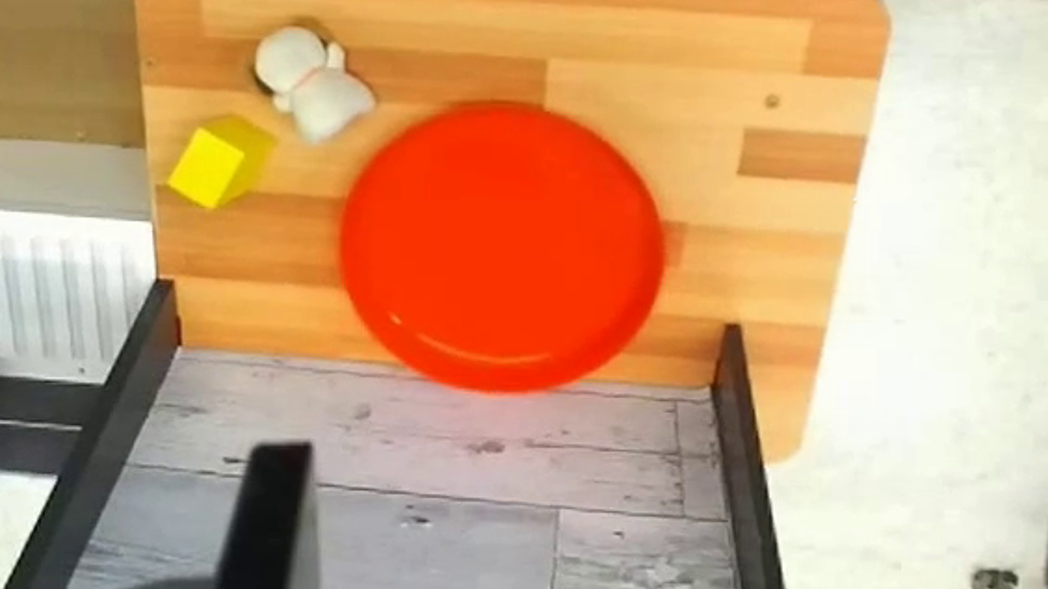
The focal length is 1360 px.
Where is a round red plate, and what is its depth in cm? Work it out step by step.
Position in the image: (504, 246)
Edges: (339, 248), (666, 248)
Apparent span = 666 - 339 = 327 px
True span ≈ 18.3 cm
Depth = focal length * true span / apparent span = 1360 * 18.3 / 327 = 76.1 cm
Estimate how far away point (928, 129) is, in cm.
125.6
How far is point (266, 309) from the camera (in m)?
0.807
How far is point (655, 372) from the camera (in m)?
0.802
